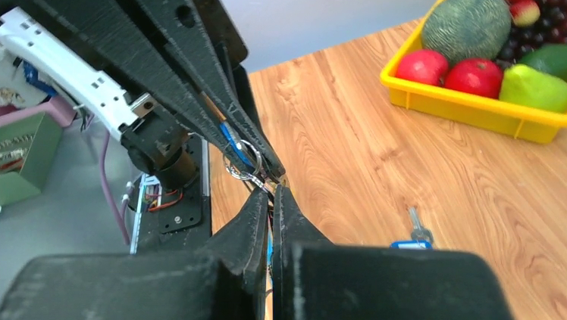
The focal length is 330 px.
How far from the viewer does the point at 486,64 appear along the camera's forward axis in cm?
45.8

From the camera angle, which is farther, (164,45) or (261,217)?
(164,45)

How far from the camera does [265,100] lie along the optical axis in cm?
63.8

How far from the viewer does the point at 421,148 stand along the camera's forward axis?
483 mm

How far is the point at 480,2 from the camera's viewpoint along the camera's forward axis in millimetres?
473

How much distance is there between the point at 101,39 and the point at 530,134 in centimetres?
50.2

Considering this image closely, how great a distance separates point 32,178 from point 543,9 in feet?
3.028

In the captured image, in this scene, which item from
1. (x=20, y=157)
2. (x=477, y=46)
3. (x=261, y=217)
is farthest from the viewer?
(x=20, y=157)

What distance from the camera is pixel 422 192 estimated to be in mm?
439

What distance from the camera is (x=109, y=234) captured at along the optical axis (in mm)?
513

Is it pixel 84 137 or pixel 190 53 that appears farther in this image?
pixel 84 137

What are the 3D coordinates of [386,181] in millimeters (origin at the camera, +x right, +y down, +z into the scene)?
(145, 31, 462)

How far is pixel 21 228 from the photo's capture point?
0.570m

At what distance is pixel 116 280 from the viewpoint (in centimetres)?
3.2

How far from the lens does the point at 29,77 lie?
63.5 centimetres

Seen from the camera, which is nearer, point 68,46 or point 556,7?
point 68,46

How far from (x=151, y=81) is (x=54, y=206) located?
0.593 metres

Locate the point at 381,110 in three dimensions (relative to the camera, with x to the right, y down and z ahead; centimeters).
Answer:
(16.4, -8.4, 55.0)

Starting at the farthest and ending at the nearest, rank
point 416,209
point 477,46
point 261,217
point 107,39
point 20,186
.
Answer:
point 20,186 > point 477,46 > point 416,209 > point 107,39 > point 261,217

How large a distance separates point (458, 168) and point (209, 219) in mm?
361

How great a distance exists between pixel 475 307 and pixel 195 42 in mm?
134

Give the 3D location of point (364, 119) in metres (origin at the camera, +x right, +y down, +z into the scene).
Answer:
(0.135, -0.068, 0.546)

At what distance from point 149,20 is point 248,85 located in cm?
6.7
